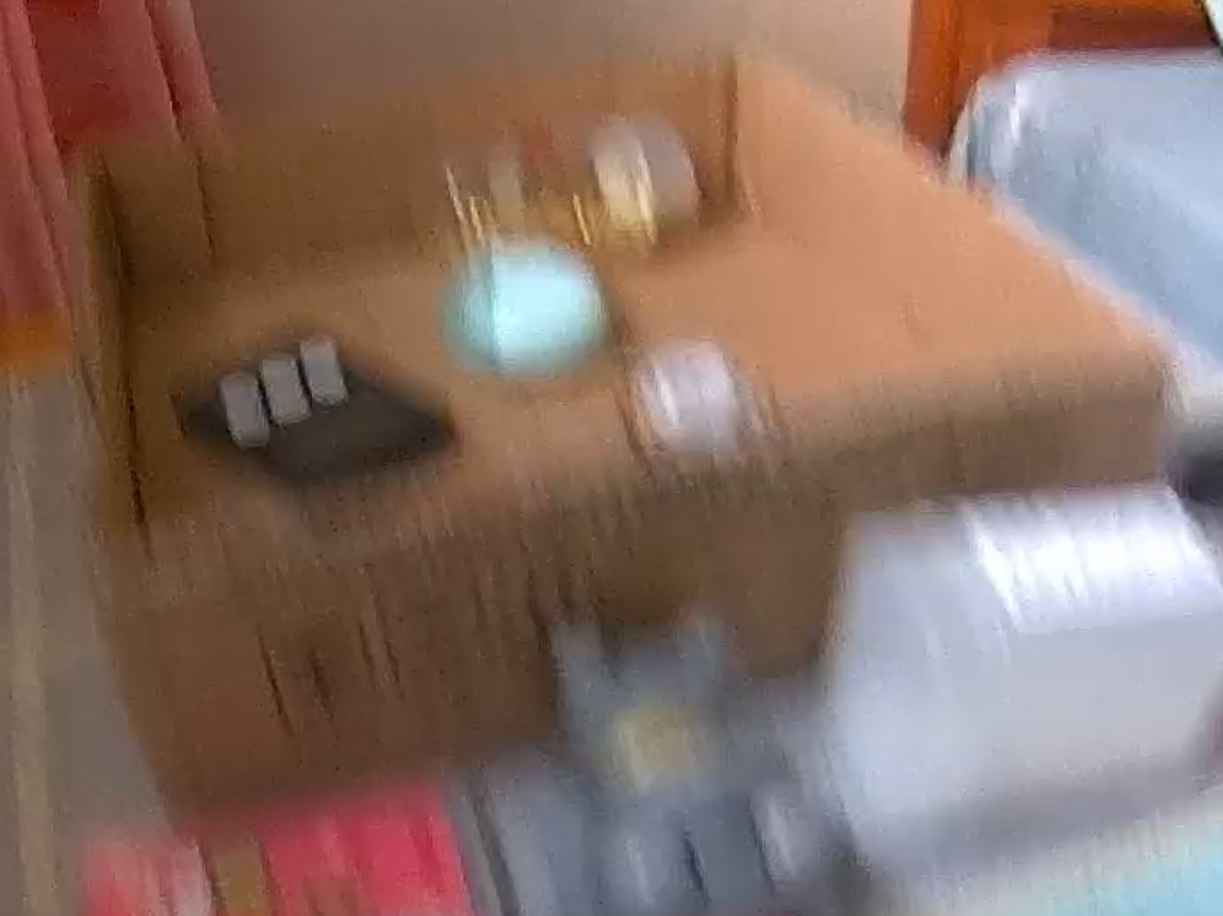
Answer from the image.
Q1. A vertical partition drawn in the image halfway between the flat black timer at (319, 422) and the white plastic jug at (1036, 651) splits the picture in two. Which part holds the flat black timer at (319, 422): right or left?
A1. left

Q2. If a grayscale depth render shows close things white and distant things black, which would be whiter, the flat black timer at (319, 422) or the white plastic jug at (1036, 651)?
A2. the white plastic jug

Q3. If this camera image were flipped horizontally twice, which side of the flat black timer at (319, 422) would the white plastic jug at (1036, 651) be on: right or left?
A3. right

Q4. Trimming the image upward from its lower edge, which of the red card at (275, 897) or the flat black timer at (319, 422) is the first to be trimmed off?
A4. the red card

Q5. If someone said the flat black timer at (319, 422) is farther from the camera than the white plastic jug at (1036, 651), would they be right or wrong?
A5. right

